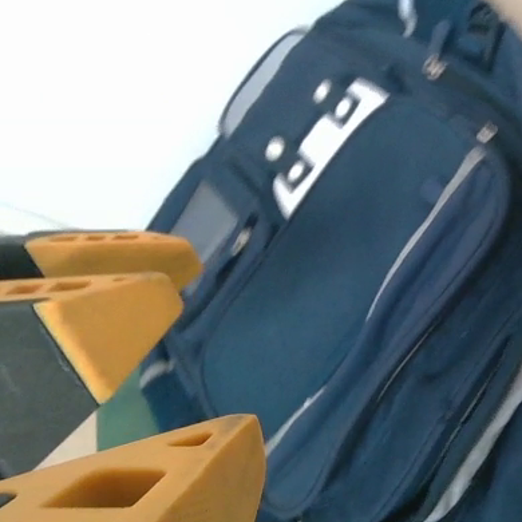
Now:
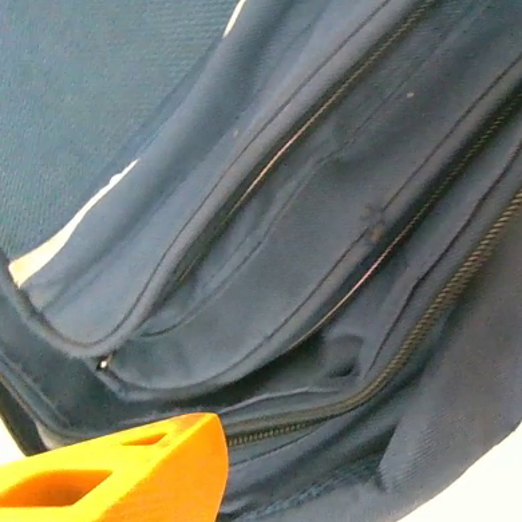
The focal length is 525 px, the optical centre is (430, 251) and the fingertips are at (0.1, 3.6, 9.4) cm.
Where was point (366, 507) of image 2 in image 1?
out of view
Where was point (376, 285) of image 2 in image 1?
[454, 449]
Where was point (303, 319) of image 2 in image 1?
[416, 477]
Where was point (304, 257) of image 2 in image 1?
[411, 435]
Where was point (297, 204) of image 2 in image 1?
[406, 402]
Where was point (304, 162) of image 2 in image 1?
[408, 377]
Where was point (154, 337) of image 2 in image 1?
[327, 504]
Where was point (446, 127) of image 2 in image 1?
[483, 348]
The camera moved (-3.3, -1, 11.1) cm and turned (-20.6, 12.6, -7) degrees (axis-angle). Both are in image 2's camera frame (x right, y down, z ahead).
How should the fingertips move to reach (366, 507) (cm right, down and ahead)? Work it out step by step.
In image 1: out of view, so can't triangulate
Estimated depth ≈ 13.3 cm
Right of the camera = (x - centre x) · depth / focal length = (366 - 430) · 13.3 / 525 = -1.6 cm
Down from the camera = (y - centre y) · depth / focal length = (507 - 251) · 13.3 / 525 = 6.5 cm
From the fingertips = (right, down, depth) - fingertips = (-1.6, 6.5, 13.3) - (0.1, 3.6, 9.4) = (-1.7, 2.9, 3.9) cm
Would closing now pinch that exact spot? no
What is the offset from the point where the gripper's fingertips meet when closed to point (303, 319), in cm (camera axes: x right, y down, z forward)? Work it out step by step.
In image 1: (416, 477)
Lens distortion: small
Corrected for the turn = (416, 477) rotated by (20.6, -12.6, 7) degrees = (288, 269)
Disparity in y = 269 - 319 = -50 px
Pixels from centre = 269 - 251 = 18 px
Depth = (focal length · move down - pixels from centre · move ahead) / disparity = (525 · (-1) - 18 · 11.1) / (-50) = (-525 - 199.8) / (-50) = -724.8 / (-50) = 14.5 cm
Right of the camera = (x - centre x) · depth / focal length = (303 - 430) · 14.5 / 525 = -3.5 cm
Down from the camera = (y - centre y) · depth / focal length = (319 - 251) · 14.5 / 525 = 1.9 cm
From the fingertips = (right, down, depth) - fingertips = (-3.5, 1.9, 14.5) - (0.1, 3.6, 9.4) = (-3.6, -1.7, 5.1) cm
Would closing now pinch that exact spot? no
